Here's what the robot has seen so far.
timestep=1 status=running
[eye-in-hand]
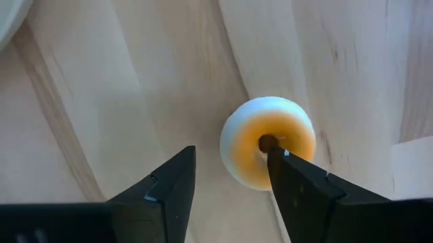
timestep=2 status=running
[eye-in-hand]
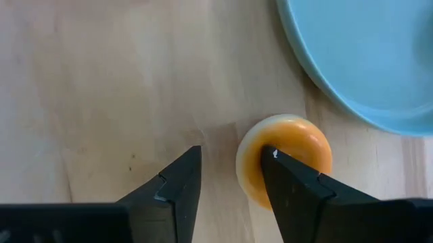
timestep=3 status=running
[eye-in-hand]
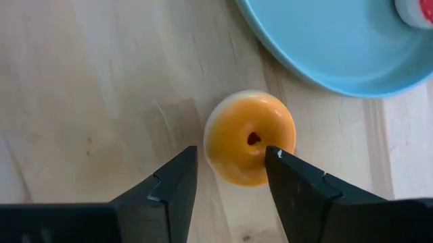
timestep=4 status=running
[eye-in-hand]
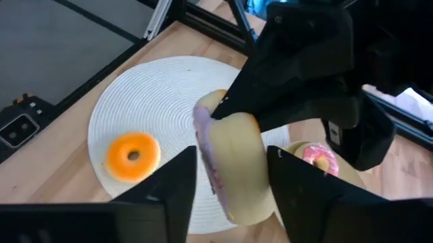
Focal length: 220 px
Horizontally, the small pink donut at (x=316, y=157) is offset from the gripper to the right.
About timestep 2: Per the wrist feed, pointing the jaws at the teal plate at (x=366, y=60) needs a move up.
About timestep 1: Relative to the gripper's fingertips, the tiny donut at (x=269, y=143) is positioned 17 millimeters right, 6 millimeters up and 5 millimeters forward.
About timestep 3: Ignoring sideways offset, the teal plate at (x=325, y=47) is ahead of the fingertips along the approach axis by 42 millimeters.
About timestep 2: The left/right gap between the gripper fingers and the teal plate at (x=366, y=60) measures 77 millimeters right.
